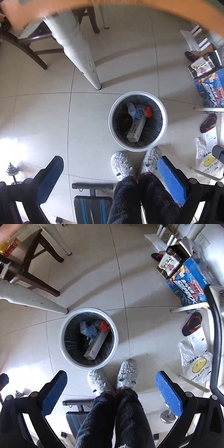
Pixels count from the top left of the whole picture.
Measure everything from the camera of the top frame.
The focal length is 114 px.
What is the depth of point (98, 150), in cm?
72.6
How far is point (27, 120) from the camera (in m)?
0.752
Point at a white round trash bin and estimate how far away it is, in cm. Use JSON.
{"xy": [161, 131], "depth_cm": 45.3}
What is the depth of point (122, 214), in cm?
31.9
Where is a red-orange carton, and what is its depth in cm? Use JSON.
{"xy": [148, 111], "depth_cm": 53.0}
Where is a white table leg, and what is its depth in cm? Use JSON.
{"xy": [88, 66], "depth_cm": 35.9}
